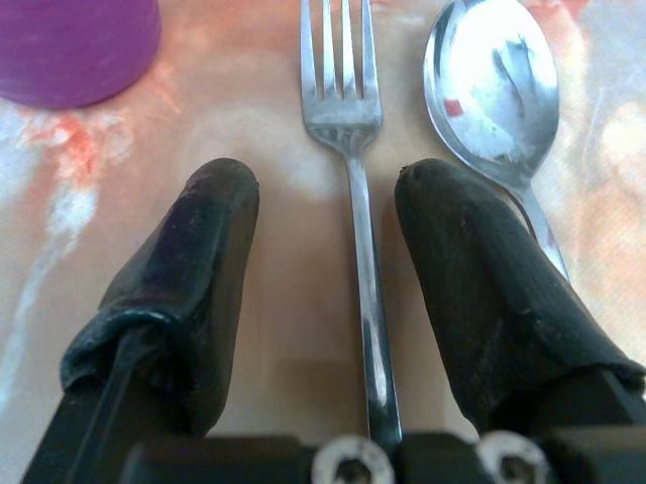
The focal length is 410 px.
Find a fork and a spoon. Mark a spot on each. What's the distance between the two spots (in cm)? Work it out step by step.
Fork: at (352, 183), depth ≈ 10.9 cm
Spoon: at (489, 85), depth ≈ 11.7 cm
Gap in the image plane ≈ 5.0 cm
Depth gap = 11.7 − 10.9 = 0.8 cm
Total distance = √(gap in the image plane² + depth gap²) = √(5.0² + 0.8²) = 5.1 cm
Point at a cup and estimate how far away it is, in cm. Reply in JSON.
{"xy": [76, 46], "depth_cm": 9.8}
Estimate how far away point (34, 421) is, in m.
0.089
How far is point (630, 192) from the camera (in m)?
0.114
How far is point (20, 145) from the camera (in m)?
0.114
